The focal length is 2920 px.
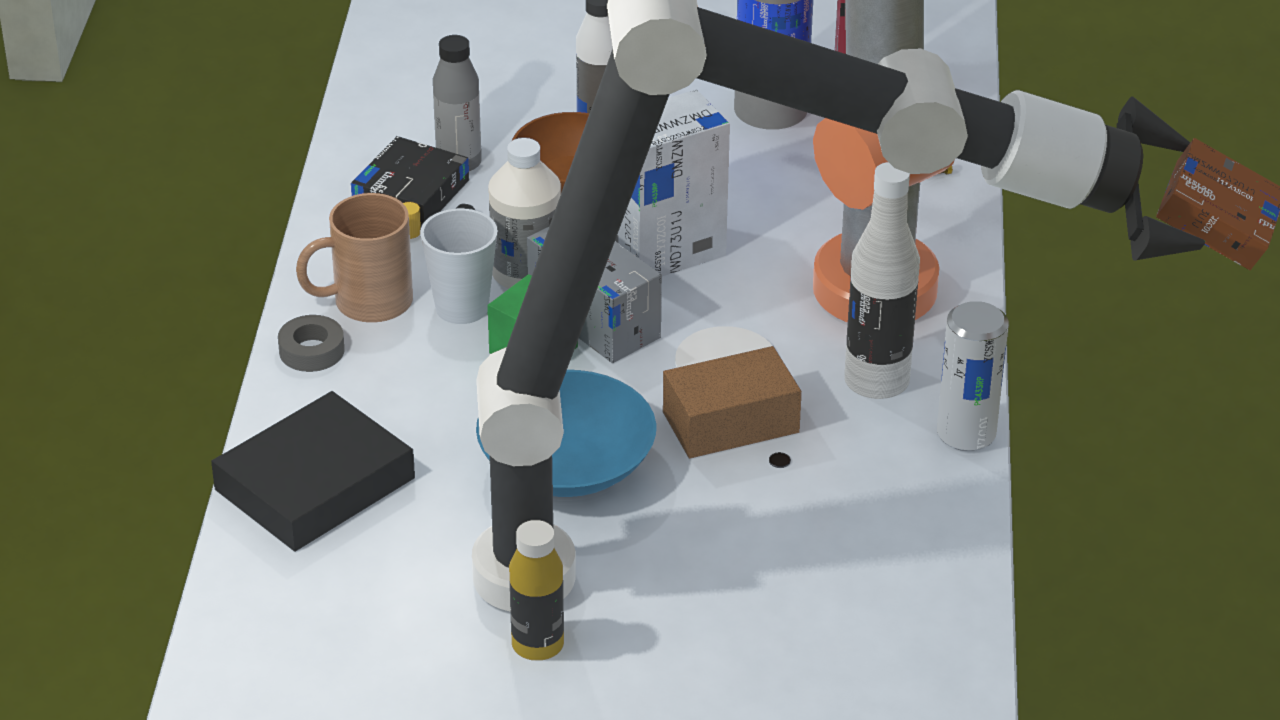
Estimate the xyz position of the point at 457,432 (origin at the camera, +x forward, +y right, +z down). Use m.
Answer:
(2.603, -0.163, 0.065)

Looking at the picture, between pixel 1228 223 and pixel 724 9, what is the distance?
1.02 metres

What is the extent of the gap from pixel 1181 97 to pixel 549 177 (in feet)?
6.31

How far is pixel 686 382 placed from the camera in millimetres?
2580

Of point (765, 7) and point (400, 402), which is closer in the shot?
point (400, 402)

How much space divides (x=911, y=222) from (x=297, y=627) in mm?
692

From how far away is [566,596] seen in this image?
244.3 centimetres

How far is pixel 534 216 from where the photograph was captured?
2.71m

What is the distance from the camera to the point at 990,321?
2.52 metres

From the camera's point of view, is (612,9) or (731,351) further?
(731,351)

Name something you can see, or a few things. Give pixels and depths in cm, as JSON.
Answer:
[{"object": "bottle", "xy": [520, 207], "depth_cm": 269.8}, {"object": "box", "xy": [313, 470], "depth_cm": 251.0}]

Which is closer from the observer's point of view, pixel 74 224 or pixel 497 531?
pixel 497 531

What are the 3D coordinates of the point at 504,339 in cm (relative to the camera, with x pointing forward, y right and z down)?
(266.2, -12.4, -1.9)

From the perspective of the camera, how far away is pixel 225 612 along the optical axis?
2426 millimetres

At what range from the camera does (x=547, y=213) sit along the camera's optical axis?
2712 mm

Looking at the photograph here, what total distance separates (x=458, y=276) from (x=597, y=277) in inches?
18.10

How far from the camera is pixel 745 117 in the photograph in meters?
2.97

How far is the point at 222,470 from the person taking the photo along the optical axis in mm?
2512
